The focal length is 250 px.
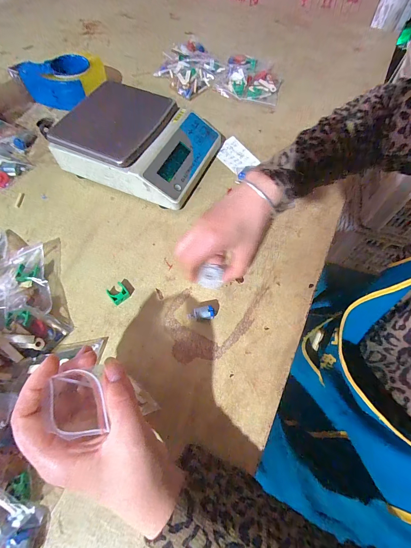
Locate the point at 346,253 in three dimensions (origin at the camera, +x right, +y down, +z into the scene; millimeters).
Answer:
(402, -58, 716)

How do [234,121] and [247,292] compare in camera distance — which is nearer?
[247,292]

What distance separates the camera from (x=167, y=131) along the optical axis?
1.407 ft

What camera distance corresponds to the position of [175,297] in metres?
0.358

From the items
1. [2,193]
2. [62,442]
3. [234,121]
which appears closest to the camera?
[62,442]

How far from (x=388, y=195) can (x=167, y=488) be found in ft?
2.112

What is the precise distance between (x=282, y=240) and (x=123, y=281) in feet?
0.833

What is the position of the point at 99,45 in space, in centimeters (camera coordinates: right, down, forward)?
(-29.5, -63.6, 69.9)

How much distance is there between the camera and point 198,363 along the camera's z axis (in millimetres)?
320

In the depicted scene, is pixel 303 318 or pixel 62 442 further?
pixel 303 318

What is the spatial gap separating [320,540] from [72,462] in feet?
0.760

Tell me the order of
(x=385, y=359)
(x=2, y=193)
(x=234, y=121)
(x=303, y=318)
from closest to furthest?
(x=385, y=359), (x=303, y=318), (x=2, y=193), (x=234, y=121)

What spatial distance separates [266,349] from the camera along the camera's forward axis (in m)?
0.326

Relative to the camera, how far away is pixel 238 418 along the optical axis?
29.0 cm

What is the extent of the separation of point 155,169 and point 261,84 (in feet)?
1.274

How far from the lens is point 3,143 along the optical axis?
0.471 metres

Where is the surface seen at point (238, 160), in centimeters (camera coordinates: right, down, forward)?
(6.4, -21.8, 48.5)

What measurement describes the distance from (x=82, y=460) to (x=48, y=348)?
0.176 metres

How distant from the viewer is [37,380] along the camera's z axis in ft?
0.641

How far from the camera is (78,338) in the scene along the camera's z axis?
0.328 metres

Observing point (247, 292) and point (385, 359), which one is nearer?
point (385, 359)

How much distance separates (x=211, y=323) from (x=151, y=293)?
96 millimetres

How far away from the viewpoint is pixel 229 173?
0.467m
